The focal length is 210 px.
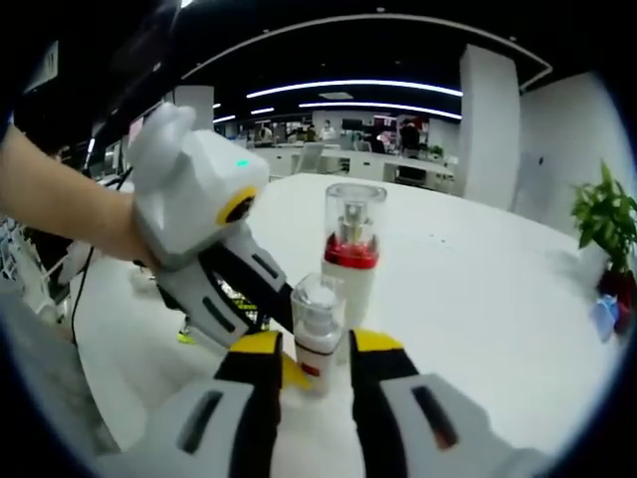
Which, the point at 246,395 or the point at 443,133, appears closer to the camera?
the point at 246,395

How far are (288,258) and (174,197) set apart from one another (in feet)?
0.930

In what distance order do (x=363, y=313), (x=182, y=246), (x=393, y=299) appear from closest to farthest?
(x=182, y=246) → (x=363, y=313) → (x=393, y=299)

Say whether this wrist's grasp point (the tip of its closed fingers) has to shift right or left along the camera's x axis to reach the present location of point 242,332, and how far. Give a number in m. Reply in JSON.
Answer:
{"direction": "left", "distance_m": 0.059}

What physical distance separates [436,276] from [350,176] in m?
2.086

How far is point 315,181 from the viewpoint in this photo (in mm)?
920

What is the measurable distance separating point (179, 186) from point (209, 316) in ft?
0.255

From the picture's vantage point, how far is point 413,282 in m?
0.295

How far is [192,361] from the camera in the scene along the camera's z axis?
16.6 centimetres

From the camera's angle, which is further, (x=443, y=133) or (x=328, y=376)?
(x=443, y=133)

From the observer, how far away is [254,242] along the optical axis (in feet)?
0.539

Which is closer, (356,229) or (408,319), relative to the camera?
(356,229)

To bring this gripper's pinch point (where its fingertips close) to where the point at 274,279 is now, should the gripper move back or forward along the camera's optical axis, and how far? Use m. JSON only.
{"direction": "forward", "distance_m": 0.032}

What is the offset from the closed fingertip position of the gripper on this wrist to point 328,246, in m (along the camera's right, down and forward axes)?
(-0.003, -0.049, 0.015)

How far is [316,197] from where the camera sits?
687 millimetres

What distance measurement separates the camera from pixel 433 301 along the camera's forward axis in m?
0.254

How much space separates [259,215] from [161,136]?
48.3 cm

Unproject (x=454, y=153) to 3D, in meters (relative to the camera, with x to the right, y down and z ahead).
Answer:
(3.895, -2.375, 4.615)

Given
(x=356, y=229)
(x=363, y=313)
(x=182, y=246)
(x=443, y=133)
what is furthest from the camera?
(x=443, y=133)

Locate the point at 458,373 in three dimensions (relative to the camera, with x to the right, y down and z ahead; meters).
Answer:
(0.150, 0.145, 0.147)

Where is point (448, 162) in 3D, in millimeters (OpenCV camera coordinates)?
(3041, -1732, 3898)

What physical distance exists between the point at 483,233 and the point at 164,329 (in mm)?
731

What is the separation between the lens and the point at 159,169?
7.4 cm

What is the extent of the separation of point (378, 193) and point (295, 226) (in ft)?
1.187

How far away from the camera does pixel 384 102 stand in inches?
181.22

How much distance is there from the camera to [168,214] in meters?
0.082

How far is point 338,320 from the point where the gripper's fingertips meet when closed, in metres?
0.017
